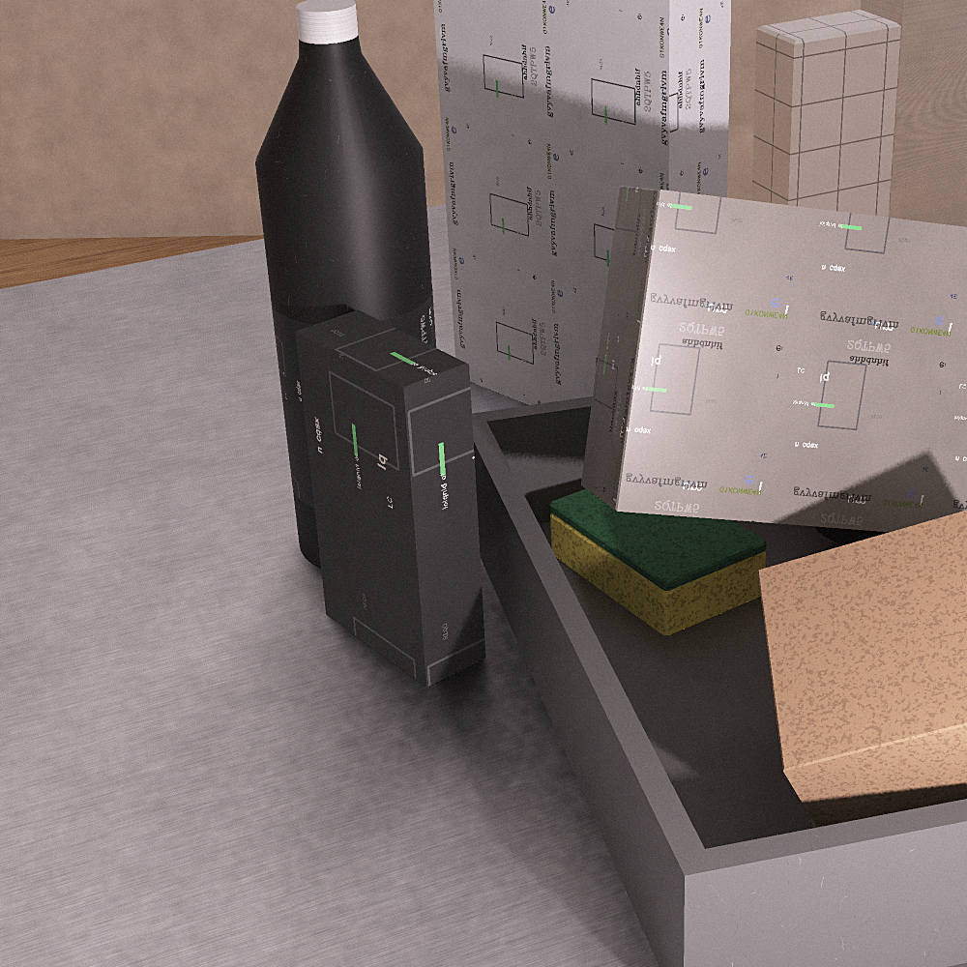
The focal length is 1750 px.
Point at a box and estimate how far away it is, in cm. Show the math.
Pixel: (395, 492)
Edge pixels: (378, 320), (418, 679)
Size in the image = √((418 − 378)² + (679 − 320)²) = 361 px
Real size ≈ 18.4 cm
Distance = focal length × real size / size in the image = 1750 × 18.4 / 361 = 89.2 cm
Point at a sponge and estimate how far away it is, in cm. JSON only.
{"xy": [659, 560], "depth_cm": 91.8}
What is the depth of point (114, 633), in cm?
95.1
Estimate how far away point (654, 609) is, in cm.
91.5
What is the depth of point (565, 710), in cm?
82.7
